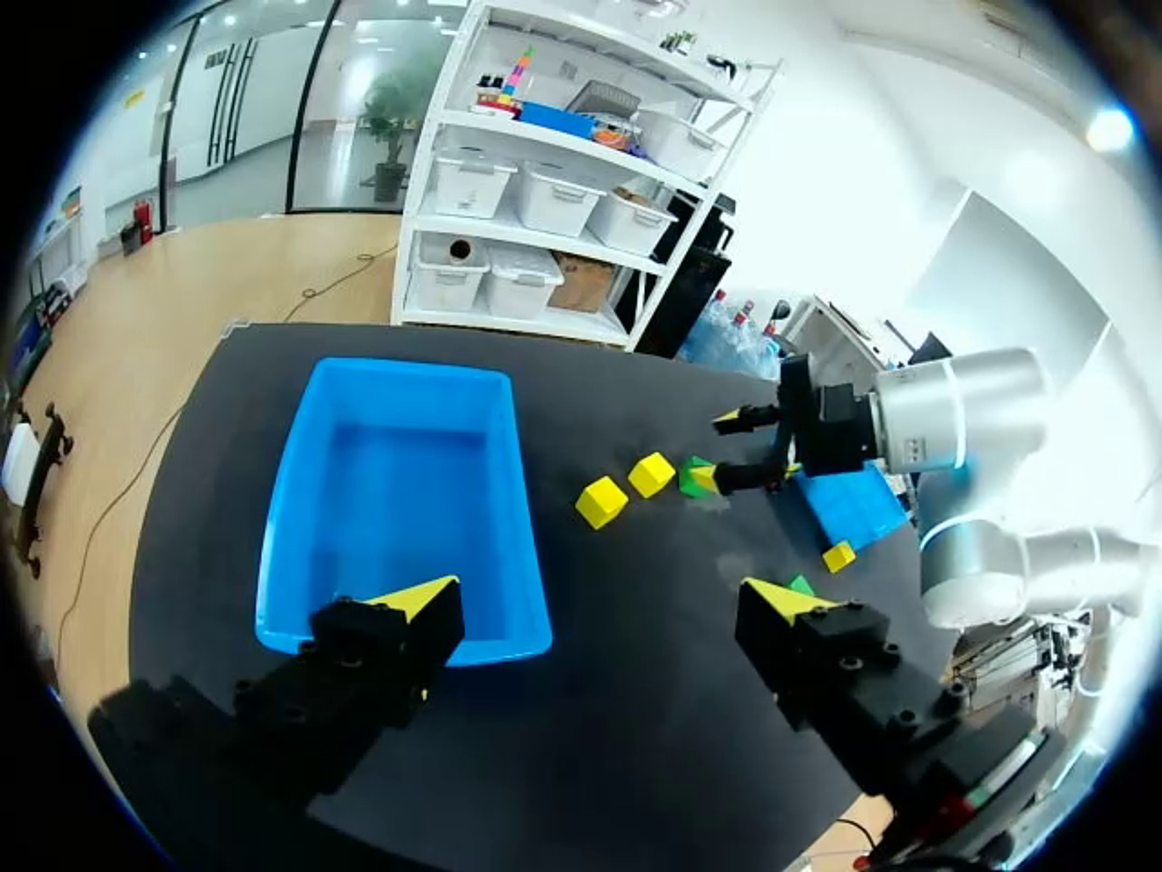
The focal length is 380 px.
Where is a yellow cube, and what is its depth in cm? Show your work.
Position in the image: (603, 500)
Opposite edges: (585, 518), (617, 486)
Span in the image = √((617 - 585)² + (518 - 486)²) = 45 px
Actual span ≈ 4.0 cm
Distance from the camera = focal length · actual span / span in the image = 380 · 4.0 / 45 = 33.8 cm
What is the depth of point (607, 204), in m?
1.350
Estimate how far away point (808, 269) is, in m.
2.172
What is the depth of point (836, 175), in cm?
162.0
